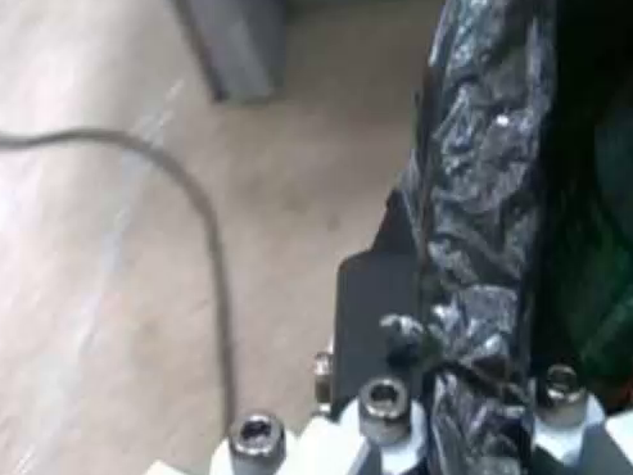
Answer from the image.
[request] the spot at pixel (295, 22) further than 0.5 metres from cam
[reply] yep
